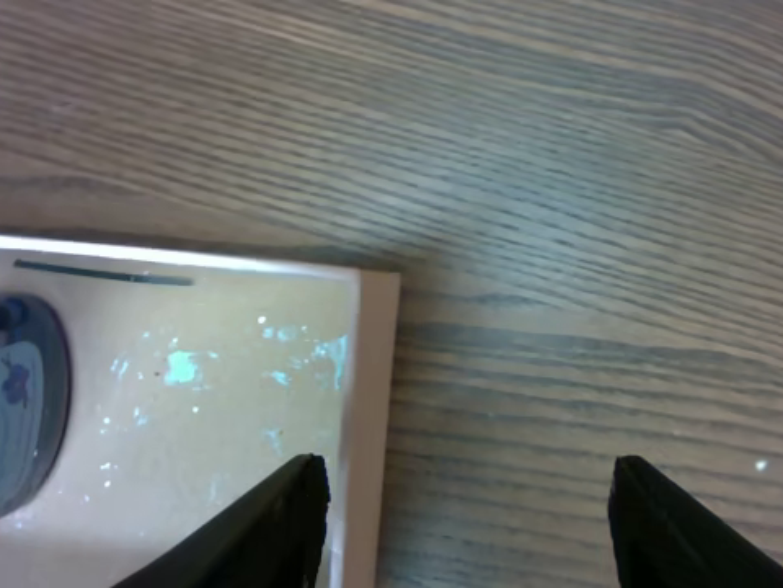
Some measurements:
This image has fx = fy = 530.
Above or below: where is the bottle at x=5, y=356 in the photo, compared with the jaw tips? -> The bottle at x=5, y=356 appears above the jaw tips in the photo.
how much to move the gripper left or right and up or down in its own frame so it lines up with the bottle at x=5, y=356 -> Shift 5.9 inches to the left and 0.8 inches down.
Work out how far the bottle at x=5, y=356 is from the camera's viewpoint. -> The camera is 6.8 inches from the bottle.
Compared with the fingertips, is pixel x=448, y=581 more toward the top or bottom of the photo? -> Pixel x=448, y=581 is nearer the bottom of the photo than the fingertips.
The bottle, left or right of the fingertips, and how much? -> Approximately 5.9 inches to the left.
